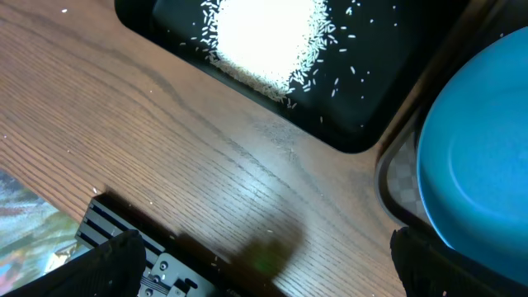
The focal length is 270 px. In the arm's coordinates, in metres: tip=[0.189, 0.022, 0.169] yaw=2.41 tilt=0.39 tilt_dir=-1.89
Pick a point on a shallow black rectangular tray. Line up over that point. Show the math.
Shallow black rectangular tray: at (391, 50)
Where the gripper would land: (294, 165)
Gap right in the picture ≈ 0.086 m
Gap up in the picture ≈ 0.109 m
Picture right, in the arm's axes = (cos(yaw), sin(yaw)) = (cos(2.41), sin(2.41)) = (-0.744, 0.668)
Picture up, in the arm's axes = (-sin(yaw), cos(yaw)) = (-0.668, -0.744)
Move = gap right × picture right + gap up × picture up = 0.086 × (-0.744, 0.668) + 0.109 × (-0.668, -0.744) = (-0.137, -0.024) m
New position = tip + move = (0.189, 0.022) + (-0.137, -0.024) = (0.052, -0.002) m
Distance to move = √((-0.137)² + (-0.024)²) = 0.139 m
Already lined up (within 0.02 m)? 0.139 ≥ 0.02, so no
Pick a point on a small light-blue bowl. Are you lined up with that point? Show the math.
Small light-blue bowl: at (472, 165)
Where the gripper would land: (294, 165)
Gap right in the picture ≈ 0.160 m
Gap up in the picture ≈ 0.007 m
Picture right, in the arm's axes = (cos(yaw), sin(yaw)) = (cos(2.41), sin(2.41)) = (-0.744, 0.668)
Picture up, in the arm's axes = (-sin(yaw), cos(yaw)) = (-0.668, -0.744)
Move = gap right × picture right + gap up × picture up = 0.160 × (-0.744, 0.668) + 0.007 × (-0.668, -0.744) = (-0.124, 0.102) m
New position = tip + move = (0.189, 0.022) + (-0.124, 0.102) = (0.065, 0.124) m
Distance to move = √((-0.124)² + 0.102²) = 0.161 m
Lined up (within 0.02 m)? 0.161 ≥ 0.02, so no
